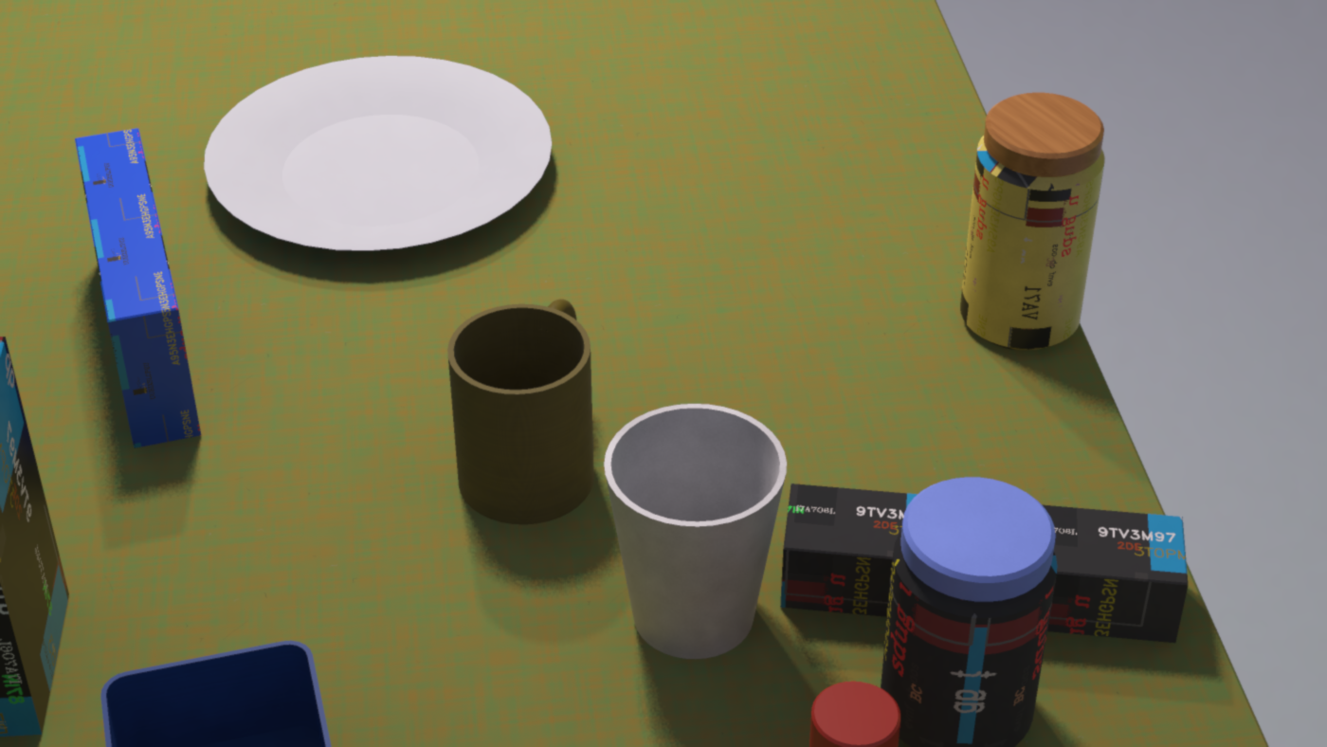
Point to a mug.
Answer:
(522,430)

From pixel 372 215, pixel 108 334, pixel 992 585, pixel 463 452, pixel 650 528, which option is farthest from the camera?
pixel 372 215

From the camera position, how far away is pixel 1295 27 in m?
2.919

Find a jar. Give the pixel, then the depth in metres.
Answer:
[1032,220], 1.143 metres

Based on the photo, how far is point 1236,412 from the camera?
7.597ft

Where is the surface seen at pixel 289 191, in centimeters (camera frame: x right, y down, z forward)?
(-22.5, -11.0, 131.6)

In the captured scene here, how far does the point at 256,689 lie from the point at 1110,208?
180.9 cm

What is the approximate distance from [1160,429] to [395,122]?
1.171m

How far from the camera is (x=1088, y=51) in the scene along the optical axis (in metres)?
2.871

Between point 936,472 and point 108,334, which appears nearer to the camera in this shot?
point 936,472

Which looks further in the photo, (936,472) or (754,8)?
(754,8)

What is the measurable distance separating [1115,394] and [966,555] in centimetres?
146.8

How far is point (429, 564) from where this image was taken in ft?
3.538

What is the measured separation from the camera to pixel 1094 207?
3.793ft

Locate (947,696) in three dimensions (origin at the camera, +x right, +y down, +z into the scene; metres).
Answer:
(0.123, 0.140, 0.949)

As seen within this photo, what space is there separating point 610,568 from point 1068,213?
0.305 m

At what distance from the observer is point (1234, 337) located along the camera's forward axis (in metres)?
2.414

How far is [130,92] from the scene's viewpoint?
140.8 cm

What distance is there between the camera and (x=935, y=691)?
0.950 m
